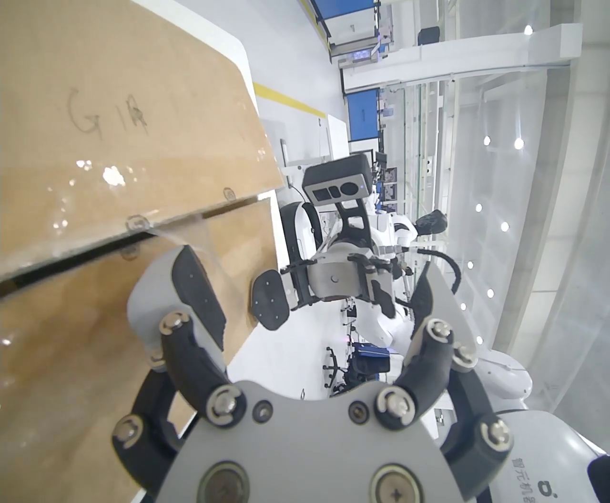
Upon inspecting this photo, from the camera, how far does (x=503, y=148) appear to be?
4.785 metres

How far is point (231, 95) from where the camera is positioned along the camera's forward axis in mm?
165

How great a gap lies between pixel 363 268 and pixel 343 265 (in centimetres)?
2.5

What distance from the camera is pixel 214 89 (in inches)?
5.81

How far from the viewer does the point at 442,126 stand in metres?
5.463

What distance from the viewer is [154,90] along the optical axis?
107mm

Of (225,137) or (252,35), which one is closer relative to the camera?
(225,137)

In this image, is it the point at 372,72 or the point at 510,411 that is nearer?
the point at 510,411

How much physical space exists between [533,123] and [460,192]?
204.6 cm

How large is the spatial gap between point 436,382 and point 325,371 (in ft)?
13.427

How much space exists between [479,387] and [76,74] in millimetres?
186

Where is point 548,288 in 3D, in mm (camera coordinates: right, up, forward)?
(5027, -803, 4503)

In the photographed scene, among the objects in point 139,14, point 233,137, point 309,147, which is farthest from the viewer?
point 309,147

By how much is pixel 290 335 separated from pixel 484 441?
2668 millimetres

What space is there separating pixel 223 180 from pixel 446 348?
0.147 meters

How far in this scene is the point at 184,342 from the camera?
0.228 ft

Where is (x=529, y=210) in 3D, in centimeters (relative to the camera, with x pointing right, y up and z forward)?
(454.2, 84.0, 450.4)

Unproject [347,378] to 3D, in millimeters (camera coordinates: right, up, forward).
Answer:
(607, -2197, 3852)

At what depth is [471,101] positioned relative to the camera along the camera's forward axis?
16.432 feet

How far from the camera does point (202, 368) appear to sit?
2.59 inches

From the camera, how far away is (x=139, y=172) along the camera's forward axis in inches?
3.84

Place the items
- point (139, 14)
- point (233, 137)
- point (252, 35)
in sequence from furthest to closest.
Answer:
1. point (252, 35)
2. point (233, 137)
3. point (139, 14)

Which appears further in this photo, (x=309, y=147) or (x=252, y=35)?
(x=309, y=147)
